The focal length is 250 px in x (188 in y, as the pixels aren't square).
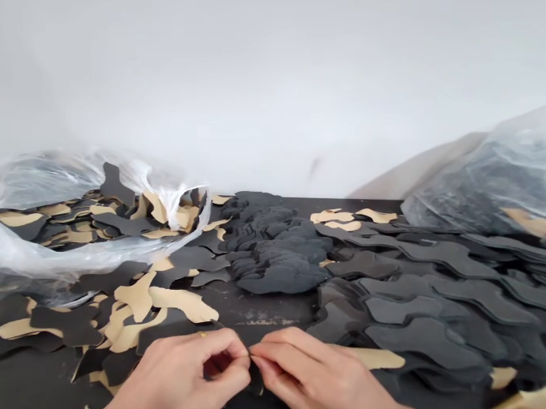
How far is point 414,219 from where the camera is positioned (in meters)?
0.544

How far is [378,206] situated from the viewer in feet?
2.075

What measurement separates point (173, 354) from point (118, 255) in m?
0.207

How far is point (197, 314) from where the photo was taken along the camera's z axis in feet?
0.875

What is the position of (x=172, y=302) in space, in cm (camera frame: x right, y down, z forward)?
(-12.5, 16.1, 27.5)

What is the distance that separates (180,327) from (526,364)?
0.347 m

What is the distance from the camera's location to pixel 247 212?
1.461 feet

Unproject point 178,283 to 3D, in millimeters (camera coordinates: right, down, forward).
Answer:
(-133, 148, 319)

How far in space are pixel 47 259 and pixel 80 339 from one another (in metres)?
0.118

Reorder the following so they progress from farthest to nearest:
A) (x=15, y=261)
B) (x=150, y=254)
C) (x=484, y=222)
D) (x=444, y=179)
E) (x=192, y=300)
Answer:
(x=444, y=179)
(x=484, y=222)
(x=150, y=254)
(x=192, y=300)
(x=15, y=261)

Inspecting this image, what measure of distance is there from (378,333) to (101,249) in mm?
346

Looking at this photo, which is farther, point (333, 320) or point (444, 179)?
point (444, 179)

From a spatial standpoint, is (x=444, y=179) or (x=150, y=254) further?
(x=444, y=179)

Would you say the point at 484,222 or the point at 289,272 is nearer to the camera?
the point at 289,272

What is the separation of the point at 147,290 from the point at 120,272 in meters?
0.064

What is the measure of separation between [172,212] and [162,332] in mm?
208

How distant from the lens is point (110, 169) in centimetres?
37.7

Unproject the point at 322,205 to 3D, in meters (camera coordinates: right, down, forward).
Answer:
(0.107, 0.007, 0.592)

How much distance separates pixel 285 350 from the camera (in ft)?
0.582

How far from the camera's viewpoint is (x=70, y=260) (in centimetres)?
24.4

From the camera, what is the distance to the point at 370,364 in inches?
9.21

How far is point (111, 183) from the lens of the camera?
1.235 feet

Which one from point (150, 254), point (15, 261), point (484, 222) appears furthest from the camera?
point (484, 222)
